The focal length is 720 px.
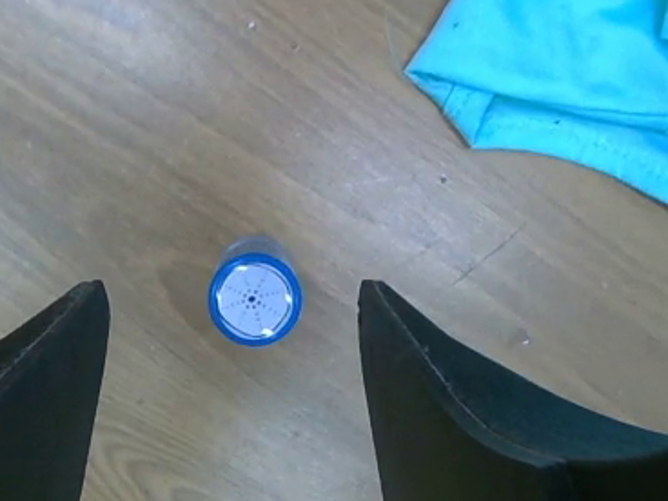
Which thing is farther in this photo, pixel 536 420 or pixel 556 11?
pixel 556 11

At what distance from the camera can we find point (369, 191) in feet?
0.88

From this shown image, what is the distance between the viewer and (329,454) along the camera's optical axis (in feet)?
0.92

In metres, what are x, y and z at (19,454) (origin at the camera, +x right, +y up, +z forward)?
(-0.042, -0.027, 0.093)

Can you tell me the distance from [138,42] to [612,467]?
0.24 metres

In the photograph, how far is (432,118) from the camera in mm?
268

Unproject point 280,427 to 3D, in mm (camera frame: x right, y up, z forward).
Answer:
(-21, -67, 276)

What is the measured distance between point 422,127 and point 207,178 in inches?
3.23

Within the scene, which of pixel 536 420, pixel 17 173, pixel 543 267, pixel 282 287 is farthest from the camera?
pixel 543 267

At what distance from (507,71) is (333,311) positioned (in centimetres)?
10.8

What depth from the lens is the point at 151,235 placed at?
0.26 metres

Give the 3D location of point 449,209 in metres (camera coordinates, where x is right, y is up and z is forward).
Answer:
(0.043, 0.016, 0.273)

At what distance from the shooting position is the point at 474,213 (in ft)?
0.90

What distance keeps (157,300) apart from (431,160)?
11.5cm

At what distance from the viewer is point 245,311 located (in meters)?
0.21

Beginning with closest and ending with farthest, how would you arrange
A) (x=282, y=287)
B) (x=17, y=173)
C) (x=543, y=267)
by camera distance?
(x=282, y=287) < (x=17, y=173) < (x=543, y=267)

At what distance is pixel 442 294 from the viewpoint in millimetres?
276

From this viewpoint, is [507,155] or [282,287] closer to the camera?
[282,287]

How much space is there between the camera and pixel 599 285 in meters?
0.28

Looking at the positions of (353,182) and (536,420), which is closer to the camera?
(536,420)

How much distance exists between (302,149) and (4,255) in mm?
119

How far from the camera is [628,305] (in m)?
0.28
